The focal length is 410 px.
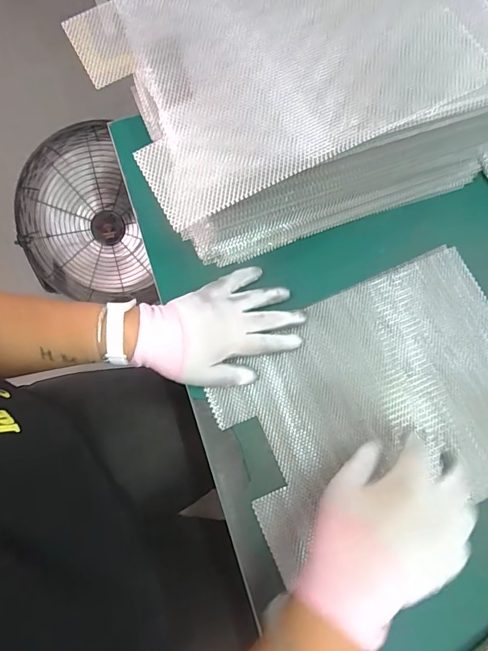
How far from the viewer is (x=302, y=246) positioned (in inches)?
19.30

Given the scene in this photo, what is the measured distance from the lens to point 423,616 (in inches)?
16.49

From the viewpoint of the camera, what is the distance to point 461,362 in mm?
459

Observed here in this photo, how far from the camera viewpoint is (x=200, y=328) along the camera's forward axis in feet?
1.422

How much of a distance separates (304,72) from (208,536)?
63.1cm

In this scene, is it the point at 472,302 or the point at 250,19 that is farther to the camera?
the point at 472,302

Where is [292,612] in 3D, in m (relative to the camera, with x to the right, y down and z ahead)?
(0.034, 0.206, 0.300)

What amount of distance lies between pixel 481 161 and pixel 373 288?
201 mm

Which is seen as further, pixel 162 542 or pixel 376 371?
pixel 162 542

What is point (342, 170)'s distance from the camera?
0.396 m

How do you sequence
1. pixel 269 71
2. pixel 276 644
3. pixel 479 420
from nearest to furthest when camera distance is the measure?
pixel 276 644 → pixel 269 71 → pixel 479 420

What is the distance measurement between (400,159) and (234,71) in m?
0.180

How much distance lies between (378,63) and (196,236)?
9.05 inches

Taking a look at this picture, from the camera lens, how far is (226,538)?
2.107 ft

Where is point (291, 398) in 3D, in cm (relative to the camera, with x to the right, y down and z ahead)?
(5.0, 8.0, 45.4)

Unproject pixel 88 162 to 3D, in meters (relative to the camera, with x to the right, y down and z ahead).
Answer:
(-0.358, -0.371, 0.915)

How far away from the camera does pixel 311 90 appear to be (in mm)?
374

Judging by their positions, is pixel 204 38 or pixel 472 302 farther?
pixel 472 302

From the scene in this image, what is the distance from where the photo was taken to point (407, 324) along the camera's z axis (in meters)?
0.468

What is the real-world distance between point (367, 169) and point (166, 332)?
0.253m

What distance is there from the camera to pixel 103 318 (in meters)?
0.401

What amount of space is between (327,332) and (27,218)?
2.756 ft

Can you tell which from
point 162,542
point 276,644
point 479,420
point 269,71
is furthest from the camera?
point 162,542
